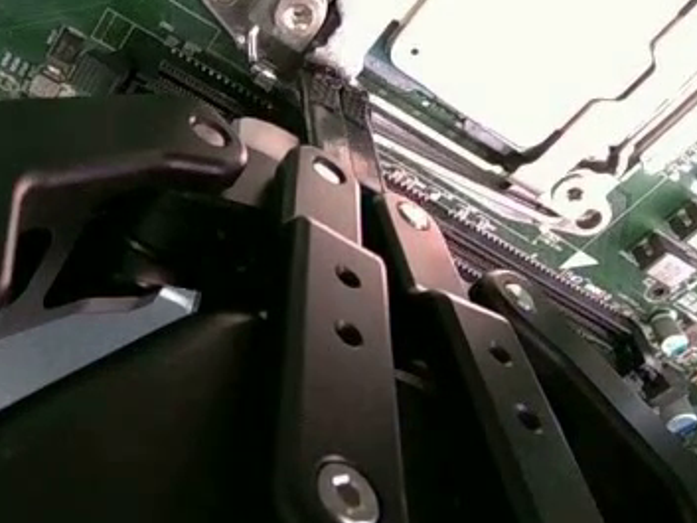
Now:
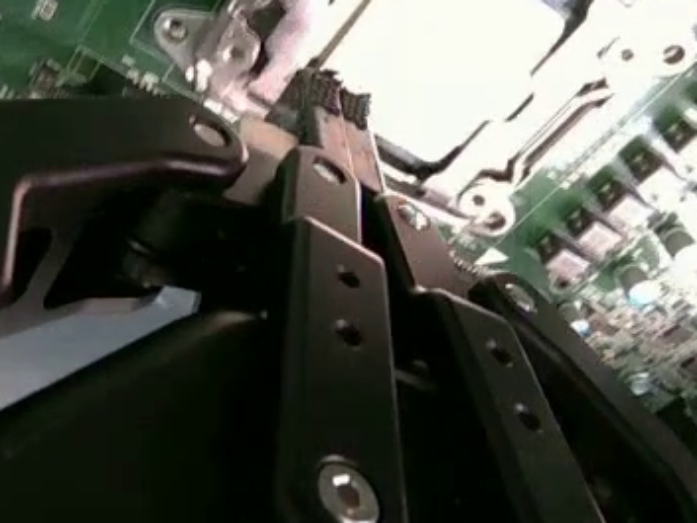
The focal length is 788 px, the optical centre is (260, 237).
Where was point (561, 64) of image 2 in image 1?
[689, 30]
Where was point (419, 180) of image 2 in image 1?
[507, 170]
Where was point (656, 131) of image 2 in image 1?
out of view
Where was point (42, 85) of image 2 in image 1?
[62, 55]
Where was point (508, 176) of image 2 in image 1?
[610, 166]
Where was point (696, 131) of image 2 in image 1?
out of view
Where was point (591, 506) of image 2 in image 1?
on the gripper
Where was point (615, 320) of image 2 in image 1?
out of view
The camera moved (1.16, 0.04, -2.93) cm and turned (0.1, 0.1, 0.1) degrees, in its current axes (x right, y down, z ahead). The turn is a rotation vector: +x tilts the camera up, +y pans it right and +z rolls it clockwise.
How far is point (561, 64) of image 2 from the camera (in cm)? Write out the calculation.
Same point in image 1: (689, 30)
Lens distortion: small
Corrected for the turn = (689, 30) rotated by (-0.1, -0.1, -0.1) degrees = (687, 31)
Shift in x = 687 − 561 = 126 px
Pixels from centre = 687 − 260 = 427 px
Depth = (focal length × move right − pixels from centre × move ahead) / shift = (788 × 1.16 − 427 × (-2.93)) / 126 = (914.08 − (-1251.11)) / 126 = 2165.19 / 126 = 17.2 cm
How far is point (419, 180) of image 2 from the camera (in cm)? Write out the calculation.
Same point in image 1: (507, 170)
Lens distortion: small
Corrected for the turn = (507, 170) rotated by (-0.1, -0.1, -0.1) degrees = (505, 171)
Shift in x = 505 − 419 = 86 px
Pixels from centre = 505 − 260 = 245 px
Depth = (focal length × move right − pixels from centre × move ahead) / shift = (788 × 1.16 − 245 × (-2.93)) / 86 = (914.08 − (-717.85)) / 86 = 1631.93 / 86 = 19.0 cm
